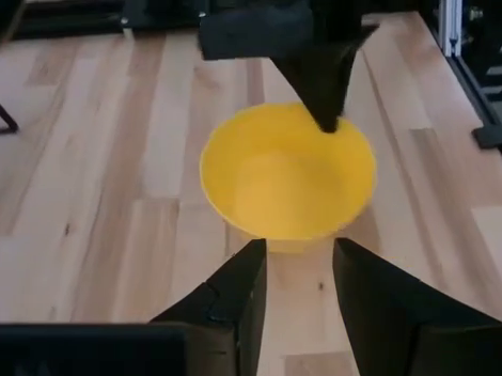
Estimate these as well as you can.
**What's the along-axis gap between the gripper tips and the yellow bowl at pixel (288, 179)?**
Looks like 16.9 cm.

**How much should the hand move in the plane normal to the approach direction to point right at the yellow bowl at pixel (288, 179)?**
Go 0.3 cm right and 2.7 cm down.

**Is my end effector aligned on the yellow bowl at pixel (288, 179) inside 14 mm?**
Nope.

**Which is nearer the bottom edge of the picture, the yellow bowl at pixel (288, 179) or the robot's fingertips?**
The robot's fingertips are nearer the bottom of the picture than the yellow bowl at pixel (288, 179).

